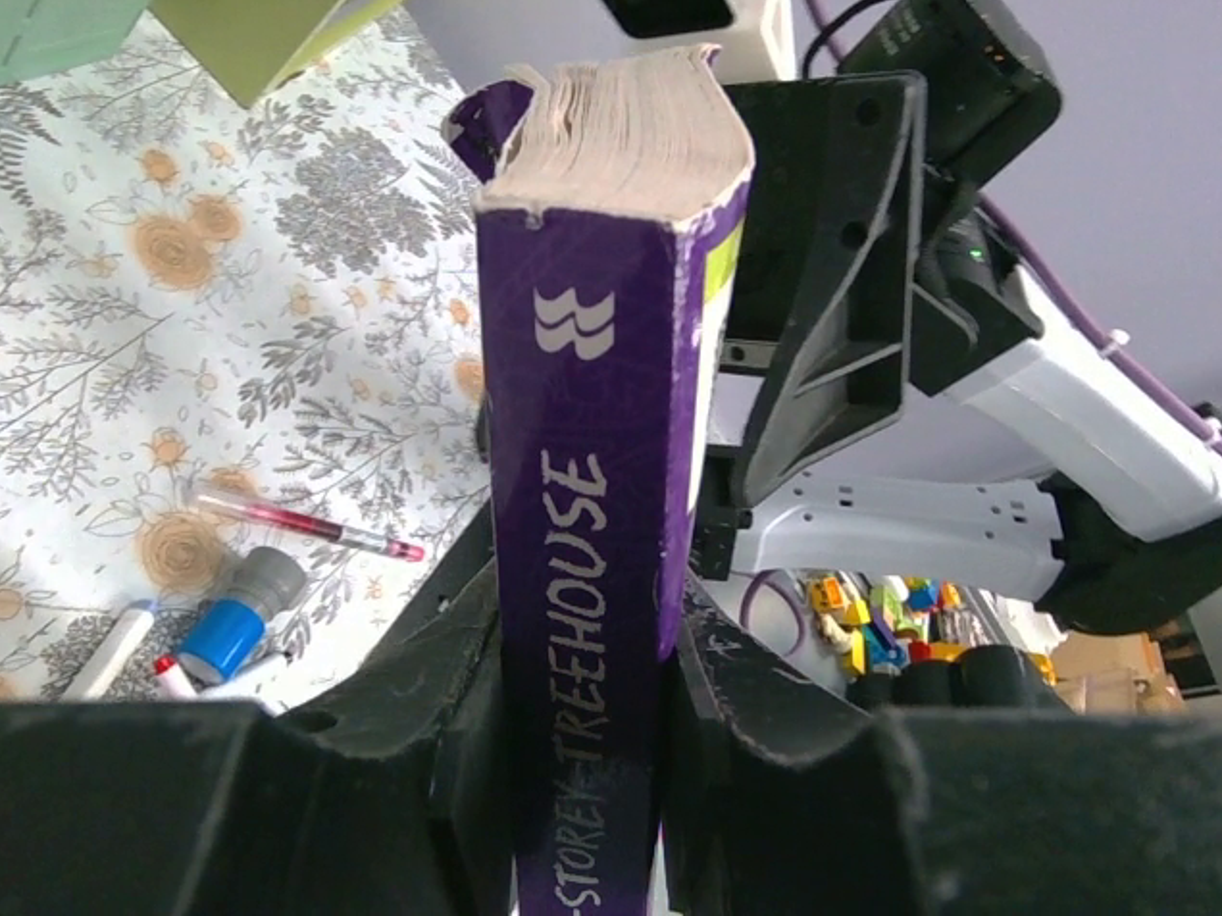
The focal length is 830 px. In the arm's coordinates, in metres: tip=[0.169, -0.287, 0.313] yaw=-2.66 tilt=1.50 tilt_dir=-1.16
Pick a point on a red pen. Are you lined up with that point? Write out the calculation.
Red pen: at (220, 501)
Spot straight below the gripper: (12, 803)
Gap right in the picture ≈ 0.040 m
Gap up in the picture ≈ 0.152 m
Picture right, in the arm's axes = (cos(yaw), sin(yaw)) = (cos(-2.66), sin(-2.66)) = (-0.886, -0.463)
Picture up, in the arm's axes = (-sin(yaw), cos(yaw)) = (0.463, -0.886)
Move = gap right * picture right + gap up * picture up = 0.040 * (-0.886, -0.463) + 0.152 * (0.463, -0.886) = (0.035, -0.153) m
Target = tip + move = (0.169, -0.287) + (0.035, -0.153) = (0.204, -0.440) m
Length of the move = sqrt(0.035^2 + (-0.153)^2) = 0.157 m
Lined up (within 0.02 m)? 0.157 >= 0.02, so no
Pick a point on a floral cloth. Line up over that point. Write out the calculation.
Floral cloth: at (129, 299)
Spot straight below the gripper: (12, 803)
Gap right in the picture ≈ -0.035 m (as if seen from straight overhead; perspective puts the point's pixel right of the landing spot)
Gap up in the picture ≈ 0.240 m
Picture right, in the arm's axes = (cos(yaw), sin(yaw)) = (cos(-2.66), sin(-2.66)) = (-0.886, -0.463)
Picture up, in the arm's axes = (-sin(yaw), cos(yaw)) = (0.463, -0.886)
Move = gap right * picture right + gap up * picture up = -0.035 * (-0.886, -0.463) + 0.240 * (0.463, -0.886) = (0.142, -0.196) m
Target = tip + move = (0.169, -0.287) + (0.142, -0.196) = (0.311, -0.483) m
Length of the move = sqrt(0.142^2 + (-0.196)^2) = 0.242 m
Already lined up (within 0.02 m)? 0.242 >= 0.02, so no
